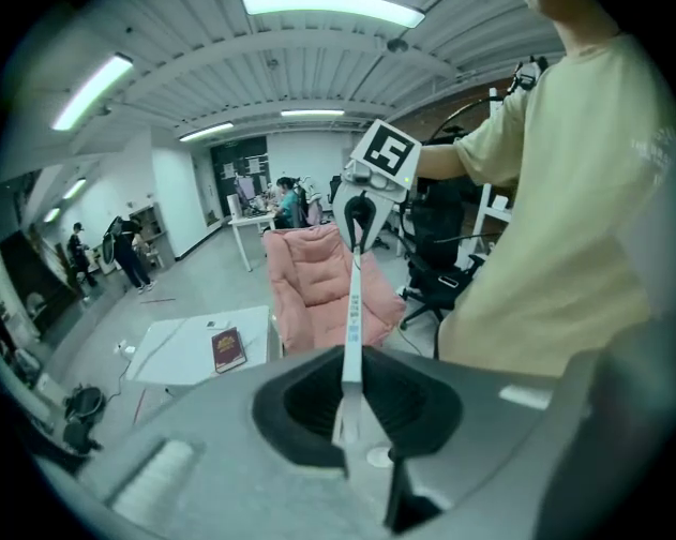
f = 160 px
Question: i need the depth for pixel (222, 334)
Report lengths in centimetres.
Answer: 75 centimetres

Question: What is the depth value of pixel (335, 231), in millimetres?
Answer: 1079 millimetres

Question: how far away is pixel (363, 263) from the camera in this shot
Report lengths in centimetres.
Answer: 102 centimetres

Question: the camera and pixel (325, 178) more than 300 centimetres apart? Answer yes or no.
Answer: yes

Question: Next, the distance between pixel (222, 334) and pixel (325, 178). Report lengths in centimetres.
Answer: 507 centimetres

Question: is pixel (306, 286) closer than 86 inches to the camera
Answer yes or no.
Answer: yes

